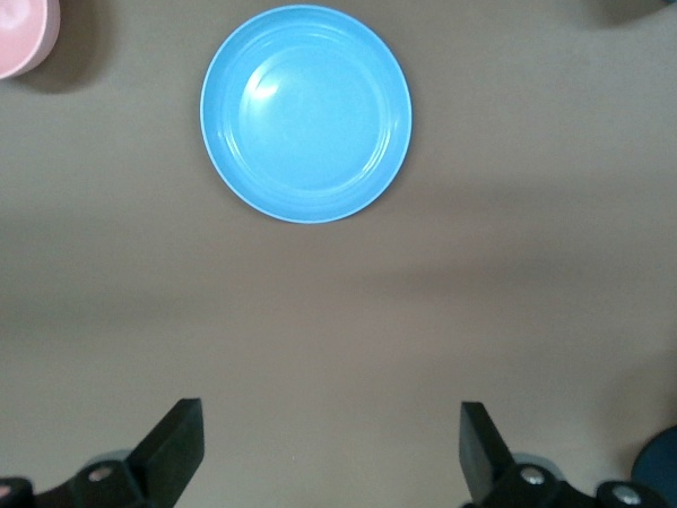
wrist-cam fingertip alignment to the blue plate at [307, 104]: 1.6 inches left, 6.8 inches up
